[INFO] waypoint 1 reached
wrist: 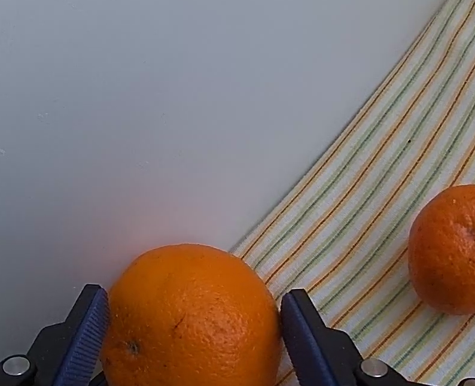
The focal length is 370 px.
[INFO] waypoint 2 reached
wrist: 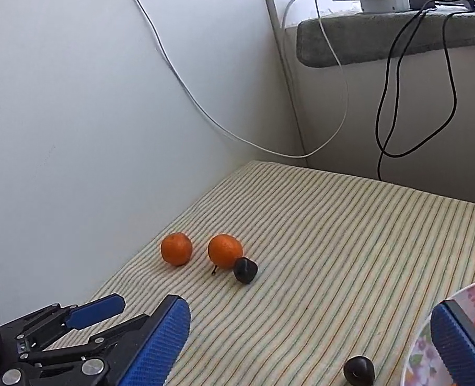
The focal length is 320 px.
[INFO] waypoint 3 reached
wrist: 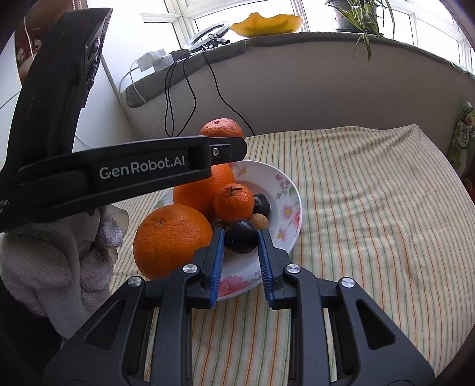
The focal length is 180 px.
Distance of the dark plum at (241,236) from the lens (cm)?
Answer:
11.2
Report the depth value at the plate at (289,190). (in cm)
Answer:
18.1
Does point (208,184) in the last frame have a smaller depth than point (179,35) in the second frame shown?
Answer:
yes
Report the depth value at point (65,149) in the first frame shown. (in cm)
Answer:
8.9
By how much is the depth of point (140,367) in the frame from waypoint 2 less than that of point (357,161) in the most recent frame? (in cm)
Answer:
14.6
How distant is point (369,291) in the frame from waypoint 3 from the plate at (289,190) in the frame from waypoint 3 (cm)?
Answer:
12.8
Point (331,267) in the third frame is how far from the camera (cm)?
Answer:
13.7
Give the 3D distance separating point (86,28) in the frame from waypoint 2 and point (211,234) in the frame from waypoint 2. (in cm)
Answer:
30.6
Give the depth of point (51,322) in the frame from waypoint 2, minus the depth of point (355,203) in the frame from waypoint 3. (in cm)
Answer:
4.3
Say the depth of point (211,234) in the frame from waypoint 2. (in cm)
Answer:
40.4
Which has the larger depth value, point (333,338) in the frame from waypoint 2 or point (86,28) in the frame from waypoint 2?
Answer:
point (86,28) in the frame from waypoint 2
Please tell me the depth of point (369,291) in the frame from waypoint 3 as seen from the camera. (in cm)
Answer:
10.7
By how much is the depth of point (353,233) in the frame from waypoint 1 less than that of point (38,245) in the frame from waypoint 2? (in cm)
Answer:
21.2
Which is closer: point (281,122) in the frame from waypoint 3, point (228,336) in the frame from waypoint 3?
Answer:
point (228,336) in the frame from waypoint 3
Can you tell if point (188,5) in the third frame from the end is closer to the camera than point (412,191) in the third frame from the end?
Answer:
yes
